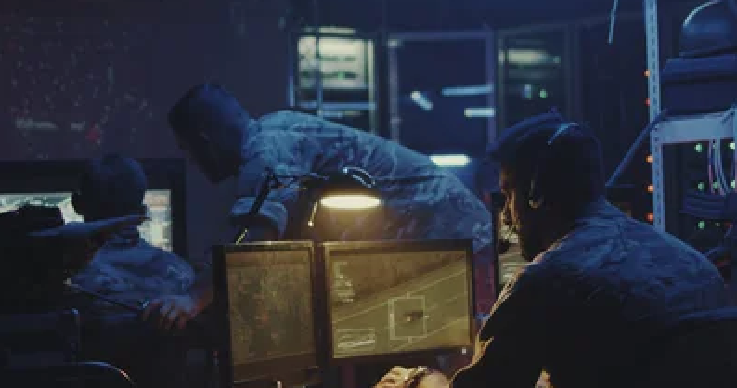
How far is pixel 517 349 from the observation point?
2.85 meters

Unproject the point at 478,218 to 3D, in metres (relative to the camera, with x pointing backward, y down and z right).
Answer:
(-4.90, 0.08, 0.38)

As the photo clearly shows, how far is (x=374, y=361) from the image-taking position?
12.6 ft

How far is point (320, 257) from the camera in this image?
3.74 meters

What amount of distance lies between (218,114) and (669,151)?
4.42 meters

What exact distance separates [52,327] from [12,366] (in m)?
0.11

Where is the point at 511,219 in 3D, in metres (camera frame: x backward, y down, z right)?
(-3.15, 0.06, 0.32)

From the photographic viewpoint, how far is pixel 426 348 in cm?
393

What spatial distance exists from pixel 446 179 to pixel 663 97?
2.71ft

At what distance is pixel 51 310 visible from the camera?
260cm

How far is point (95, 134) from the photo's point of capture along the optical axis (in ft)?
21.3

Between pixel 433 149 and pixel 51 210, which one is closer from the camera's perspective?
pixel 51 210

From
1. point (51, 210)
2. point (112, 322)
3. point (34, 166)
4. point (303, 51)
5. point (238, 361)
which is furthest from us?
point (303, 51)

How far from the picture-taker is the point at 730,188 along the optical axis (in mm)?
4674

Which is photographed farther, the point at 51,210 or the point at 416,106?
the point at 416,106

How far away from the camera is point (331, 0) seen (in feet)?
32.2

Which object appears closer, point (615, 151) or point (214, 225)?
point (214, 225)

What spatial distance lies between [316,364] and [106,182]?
1198mm

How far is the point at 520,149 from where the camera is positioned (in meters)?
3.05

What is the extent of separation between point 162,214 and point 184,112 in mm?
2060

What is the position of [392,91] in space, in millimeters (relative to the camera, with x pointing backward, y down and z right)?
(-10501, -762, 180)

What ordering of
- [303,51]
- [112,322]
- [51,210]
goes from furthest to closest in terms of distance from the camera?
[303,51], [112,322], [51,210]

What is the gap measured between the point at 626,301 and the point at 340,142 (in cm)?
204
